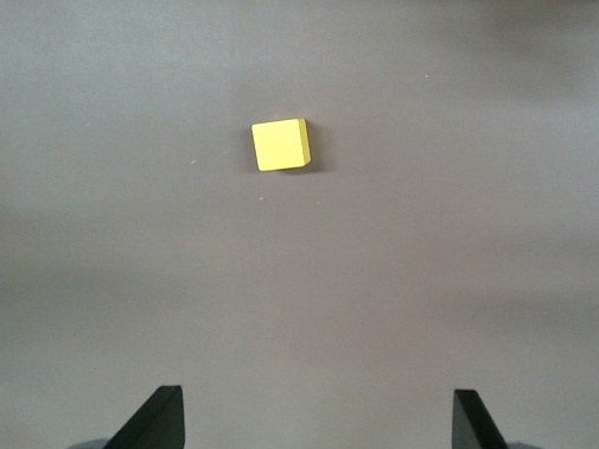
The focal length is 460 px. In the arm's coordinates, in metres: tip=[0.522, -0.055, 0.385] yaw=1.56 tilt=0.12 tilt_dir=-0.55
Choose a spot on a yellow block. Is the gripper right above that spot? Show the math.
Yellow block: pixel (282, 147)
Going straight down, the gripper lands at: (361, 211)
Error right in the picture ≈ -0.080 m
Error up in the picture ≈ 0.077 m
Picture right, in the arm's axes = (cos(yaw), sin(yaw)) = (cos(1.56), sin(1.56)) = (0.011, 1.000)
Picture up, in the arm's axes = (-sin(yaw), cos(yaw)) = (-1.000, 0.011)
Move = error right × picture right + error up × picture up = -0.080 × (0.011, 1.000) + 0.077 × (-1.000, 0.011) = (-0.078, -0.079) m
New position = tip + move = (0.522, -0.055) + (-0.078, -0.079) = (0.444, -0.134) m
Length of the move = √((-0.078)² + (-0.079)²) = 0.111 m
Lined up (within 0.02 m)? 0.111 ≥ 0.02, so no
